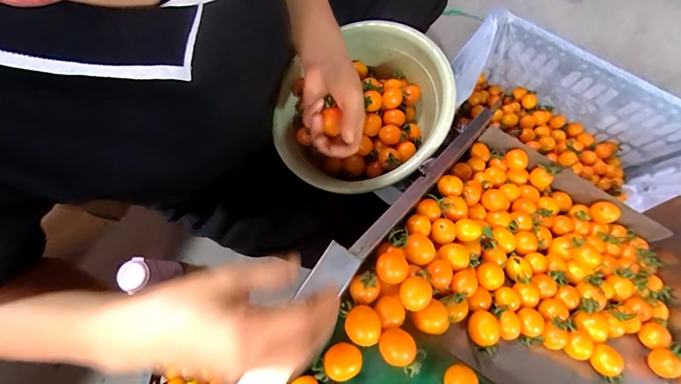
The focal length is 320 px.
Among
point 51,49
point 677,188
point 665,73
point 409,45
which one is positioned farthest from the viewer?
point 665,73

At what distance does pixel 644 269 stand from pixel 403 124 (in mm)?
387

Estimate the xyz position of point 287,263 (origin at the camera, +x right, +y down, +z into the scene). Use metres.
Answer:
(-0.040, 0.053, 0.242)

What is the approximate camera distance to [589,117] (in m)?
0.713

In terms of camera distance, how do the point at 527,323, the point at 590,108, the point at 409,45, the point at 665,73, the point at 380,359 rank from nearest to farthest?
1. the point at 380,359
2. the point at 527,323
3. the point at 409,45
4. the point at 590,108
5. the point at 665,73

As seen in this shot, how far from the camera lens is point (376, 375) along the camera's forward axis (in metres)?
0.304

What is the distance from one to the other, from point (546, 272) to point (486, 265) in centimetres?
9.0

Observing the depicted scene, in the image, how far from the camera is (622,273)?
1.390 ft

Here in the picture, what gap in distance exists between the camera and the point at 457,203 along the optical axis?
398mm

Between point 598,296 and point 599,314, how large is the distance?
0.021 metres

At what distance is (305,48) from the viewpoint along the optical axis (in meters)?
0.375

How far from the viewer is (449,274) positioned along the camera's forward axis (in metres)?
0.347

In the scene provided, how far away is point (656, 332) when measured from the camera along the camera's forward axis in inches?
15.50

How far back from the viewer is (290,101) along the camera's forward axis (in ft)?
1.672

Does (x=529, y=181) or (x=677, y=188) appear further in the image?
(x=677, y=188)

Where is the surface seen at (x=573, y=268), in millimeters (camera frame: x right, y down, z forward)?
(301, 99, 415)

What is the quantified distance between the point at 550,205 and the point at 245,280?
1.462ft

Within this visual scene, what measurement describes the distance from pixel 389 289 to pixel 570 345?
225 millimetres

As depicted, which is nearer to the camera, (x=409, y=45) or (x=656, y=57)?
(x=409, y=45)

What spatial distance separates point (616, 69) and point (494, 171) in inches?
14.15

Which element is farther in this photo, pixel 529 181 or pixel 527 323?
pixel 529 181

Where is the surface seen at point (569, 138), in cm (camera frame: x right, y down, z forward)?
(52.2, -12.2, 73.5)

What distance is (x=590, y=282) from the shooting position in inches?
16.02
